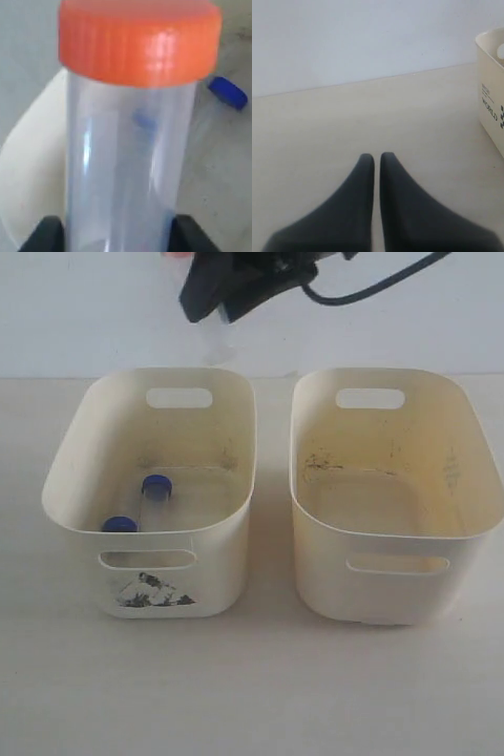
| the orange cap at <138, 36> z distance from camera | 8.0 cm |
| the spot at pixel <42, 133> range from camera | 33.2 cm |
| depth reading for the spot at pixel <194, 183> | 39.8 cm |
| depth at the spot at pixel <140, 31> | 8.0 cm |
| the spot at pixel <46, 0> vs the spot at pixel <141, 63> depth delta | 42.6 cm |
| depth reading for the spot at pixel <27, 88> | 48.8 cm |
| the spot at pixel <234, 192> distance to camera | 38.5 cm |
